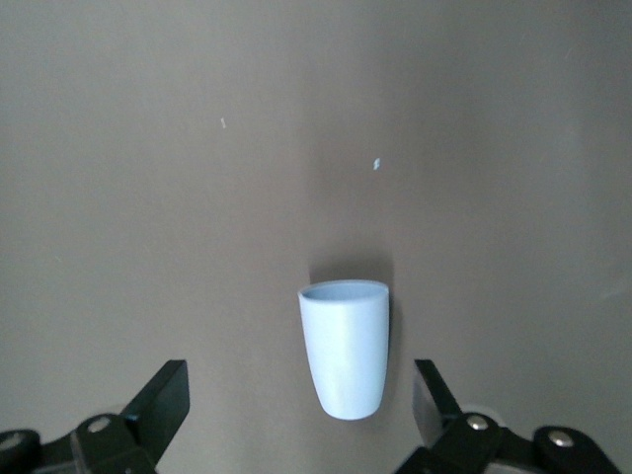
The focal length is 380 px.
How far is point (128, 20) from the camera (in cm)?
37.6
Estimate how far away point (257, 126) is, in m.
0.38
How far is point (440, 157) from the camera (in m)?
0.38
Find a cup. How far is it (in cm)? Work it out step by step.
Position in the image: (345, 346)
Endpoints: (344, 279), (344, 420)
Span in the image = 420 - 279 = 141 px
Real span ≈ 12.4 cm
Depth = focal length * real span / span in the image = 380 * 12.4 / 141 = 33.4 cm
